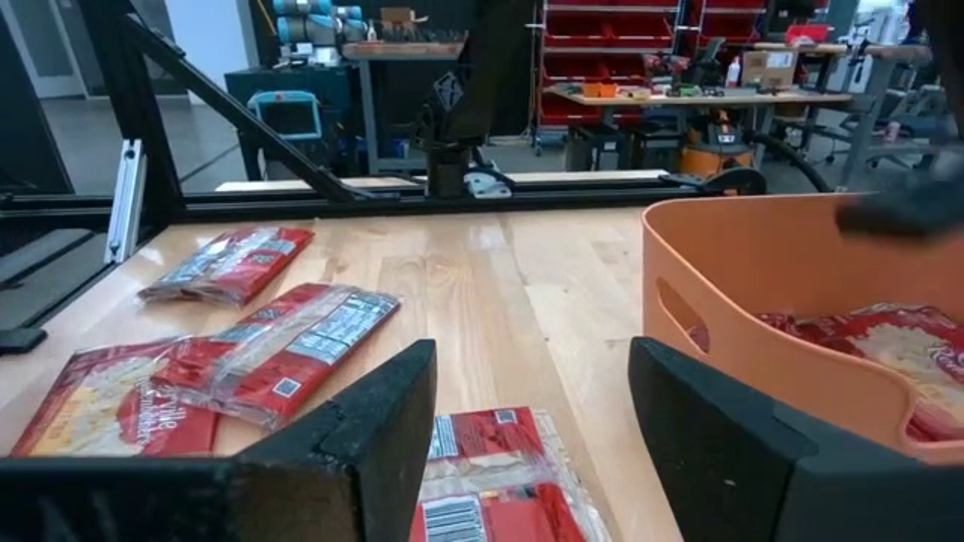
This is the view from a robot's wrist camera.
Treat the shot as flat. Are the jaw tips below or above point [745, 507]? above
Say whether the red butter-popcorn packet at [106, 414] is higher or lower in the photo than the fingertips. lower
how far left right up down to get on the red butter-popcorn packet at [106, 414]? 9.4 inches left; 5.0 inches down
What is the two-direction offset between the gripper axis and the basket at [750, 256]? 6.9 inches right; 2.1 inches down
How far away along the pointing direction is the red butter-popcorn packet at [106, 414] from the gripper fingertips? 5.7 inches
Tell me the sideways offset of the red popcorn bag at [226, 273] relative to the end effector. 9.9 inches left
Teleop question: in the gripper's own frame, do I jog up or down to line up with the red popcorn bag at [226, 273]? down
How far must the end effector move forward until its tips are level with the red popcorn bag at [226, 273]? 12.9 inches
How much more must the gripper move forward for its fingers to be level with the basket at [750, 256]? 8.9 inches
